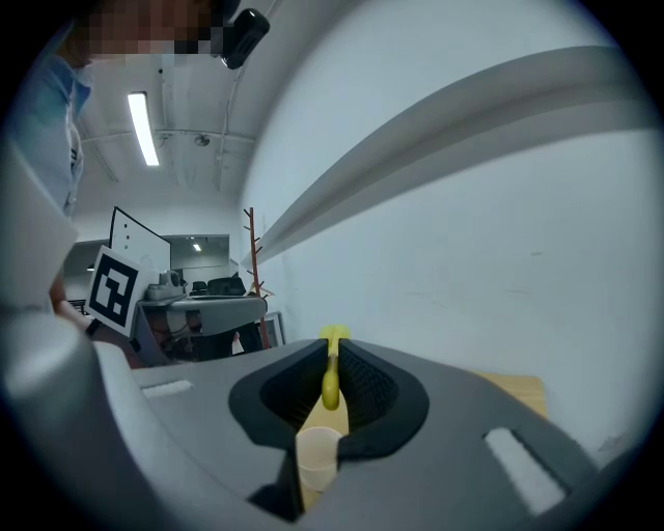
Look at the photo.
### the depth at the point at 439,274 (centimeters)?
about 41.0 cm

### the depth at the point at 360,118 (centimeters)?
about 39.0 cm

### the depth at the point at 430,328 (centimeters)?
about 43.6 cm

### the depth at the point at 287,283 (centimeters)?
about 129.5 cm

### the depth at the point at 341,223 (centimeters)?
about 71.8 cm

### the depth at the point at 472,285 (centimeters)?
about 33.7 cm

